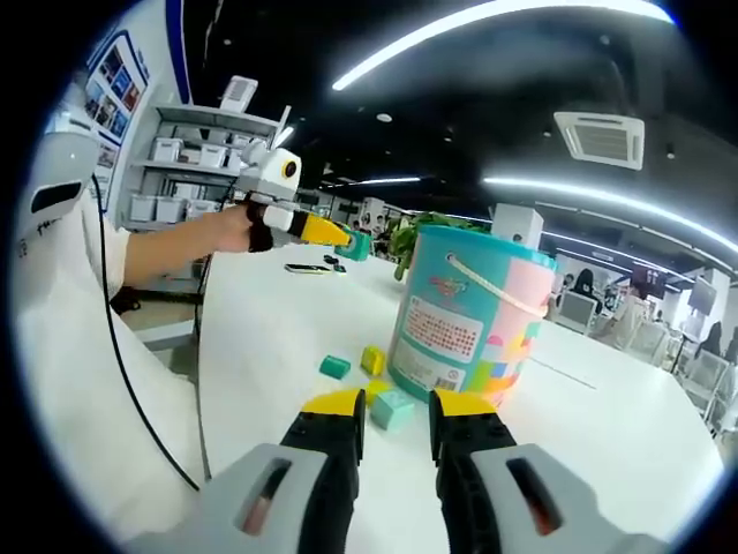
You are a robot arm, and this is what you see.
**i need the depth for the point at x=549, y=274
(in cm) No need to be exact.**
Depth: 23 cm.

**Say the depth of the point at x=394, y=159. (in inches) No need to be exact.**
Somewhere near 185 in.

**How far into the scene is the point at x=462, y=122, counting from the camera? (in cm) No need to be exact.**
That's 264 cm.

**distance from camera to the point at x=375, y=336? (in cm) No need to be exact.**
Close to 43 cm.

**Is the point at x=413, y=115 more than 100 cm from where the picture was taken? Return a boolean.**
True

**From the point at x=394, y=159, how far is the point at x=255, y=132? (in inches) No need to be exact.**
Best guess: 131 in.

